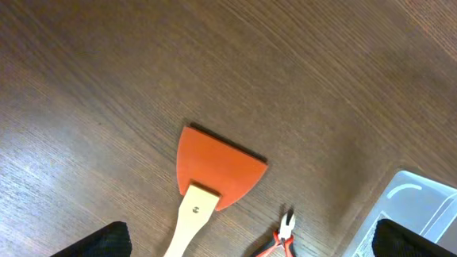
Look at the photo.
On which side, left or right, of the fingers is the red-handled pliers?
right
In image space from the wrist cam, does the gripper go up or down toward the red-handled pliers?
down
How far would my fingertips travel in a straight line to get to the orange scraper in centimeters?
approximately 18.5 cm
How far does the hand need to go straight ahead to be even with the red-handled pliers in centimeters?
approximately 14.6 cm
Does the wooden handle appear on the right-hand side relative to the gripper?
nope
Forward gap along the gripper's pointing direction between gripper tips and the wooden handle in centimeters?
approximately 14.8 cm
